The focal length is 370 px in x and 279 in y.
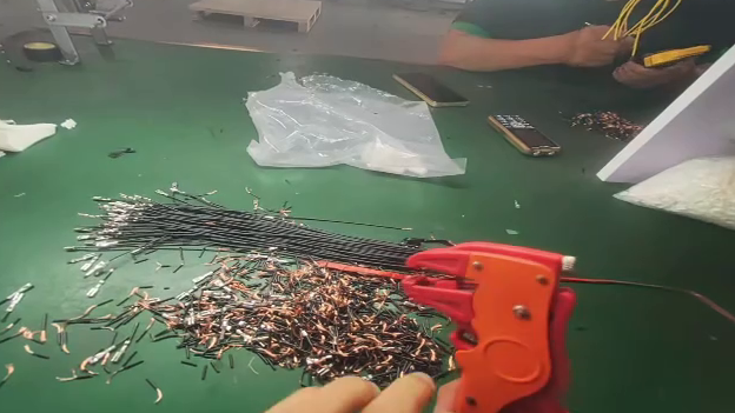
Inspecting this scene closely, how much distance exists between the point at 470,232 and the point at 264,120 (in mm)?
293

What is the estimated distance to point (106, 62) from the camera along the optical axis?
606 millimetres

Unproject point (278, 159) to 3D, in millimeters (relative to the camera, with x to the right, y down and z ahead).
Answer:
(-103, -72, 418)

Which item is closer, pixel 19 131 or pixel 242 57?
pixel 19 131

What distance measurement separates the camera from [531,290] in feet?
0.536

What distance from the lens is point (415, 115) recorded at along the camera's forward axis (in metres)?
0.564

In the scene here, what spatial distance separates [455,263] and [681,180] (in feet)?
1.400

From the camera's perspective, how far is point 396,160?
0.439m

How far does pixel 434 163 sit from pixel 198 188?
10.68 inches

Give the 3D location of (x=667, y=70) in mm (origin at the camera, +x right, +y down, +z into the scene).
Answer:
(520, -318, 685)

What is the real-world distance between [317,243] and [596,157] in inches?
18.37

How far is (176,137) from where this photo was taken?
0.449m

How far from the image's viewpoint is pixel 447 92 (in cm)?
69.6

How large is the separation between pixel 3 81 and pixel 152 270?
1.733 feet

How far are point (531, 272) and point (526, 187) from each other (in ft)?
1.131

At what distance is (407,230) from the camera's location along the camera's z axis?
373 millimetres

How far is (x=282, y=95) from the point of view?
0.469 metres

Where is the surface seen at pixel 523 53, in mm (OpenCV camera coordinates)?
(286, -380, 704)

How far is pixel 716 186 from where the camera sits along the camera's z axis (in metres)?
0.427
